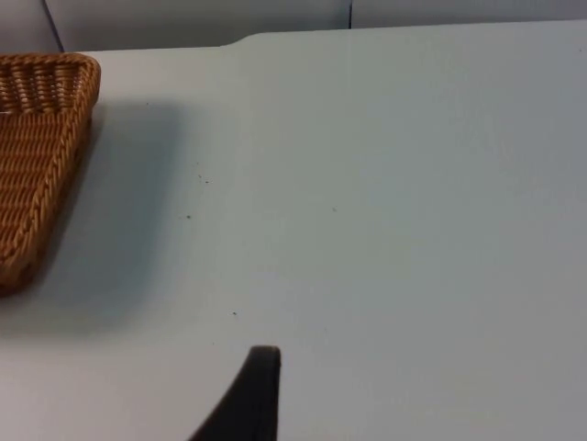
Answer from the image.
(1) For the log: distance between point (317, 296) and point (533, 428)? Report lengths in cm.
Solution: 17.4 cm
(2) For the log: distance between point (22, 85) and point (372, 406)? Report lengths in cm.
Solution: 48.5 cm
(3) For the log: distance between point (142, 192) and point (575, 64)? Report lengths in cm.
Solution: 50.2 cm
